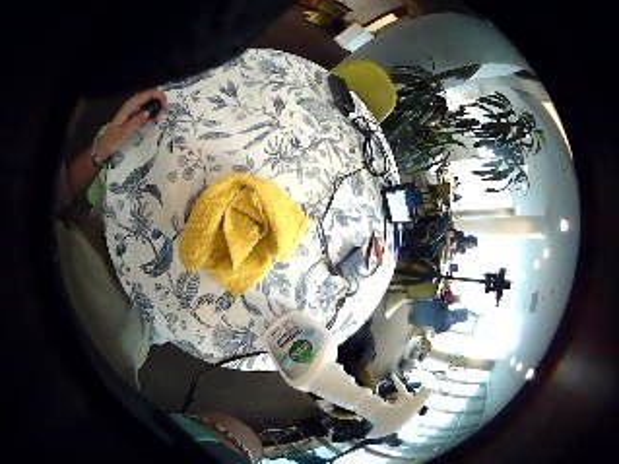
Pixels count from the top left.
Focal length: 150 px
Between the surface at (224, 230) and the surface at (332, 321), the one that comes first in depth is the surface at (224, 230).
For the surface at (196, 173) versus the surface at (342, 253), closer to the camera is the surface at (196, 173).
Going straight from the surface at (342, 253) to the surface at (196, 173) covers 34 cm.
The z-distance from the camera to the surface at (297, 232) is 25 cm.
